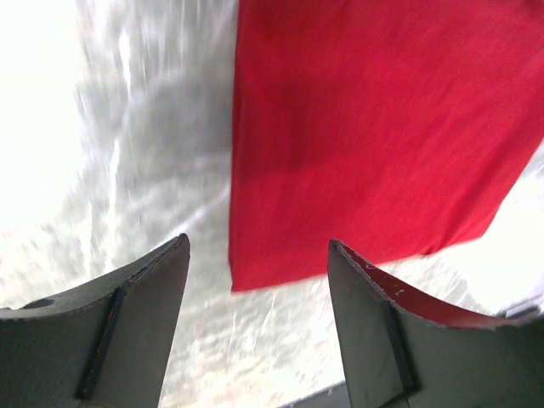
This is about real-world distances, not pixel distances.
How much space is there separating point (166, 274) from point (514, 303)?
0.578 meters

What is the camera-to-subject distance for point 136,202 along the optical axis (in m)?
0.181

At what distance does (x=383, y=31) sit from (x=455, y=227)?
0.599 ft

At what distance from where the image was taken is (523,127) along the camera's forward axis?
25.0 centimetres

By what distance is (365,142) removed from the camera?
0.204 metres

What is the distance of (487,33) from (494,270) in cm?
31.8

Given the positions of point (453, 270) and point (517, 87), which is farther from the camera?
point (453, 270)

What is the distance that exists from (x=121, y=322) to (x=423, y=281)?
341mm

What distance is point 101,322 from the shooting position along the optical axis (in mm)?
74

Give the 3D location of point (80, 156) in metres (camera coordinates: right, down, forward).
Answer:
(-0.091, -0.024, 0.157)

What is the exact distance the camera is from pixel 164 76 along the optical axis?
0.153m

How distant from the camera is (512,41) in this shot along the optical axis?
20.8cm

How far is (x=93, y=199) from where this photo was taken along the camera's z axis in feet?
0.558

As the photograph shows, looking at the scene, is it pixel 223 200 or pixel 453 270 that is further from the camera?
pixel 453 270

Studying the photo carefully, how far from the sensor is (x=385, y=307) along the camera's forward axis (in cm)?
7.7

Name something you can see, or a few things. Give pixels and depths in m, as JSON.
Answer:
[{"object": "red t-shirt", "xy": [382, 127], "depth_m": 0.204}]

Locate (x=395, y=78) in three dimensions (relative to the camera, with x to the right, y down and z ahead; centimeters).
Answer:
(7.2, -7.4, 19.1)

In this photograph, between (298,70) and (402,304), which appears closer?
(402,304)
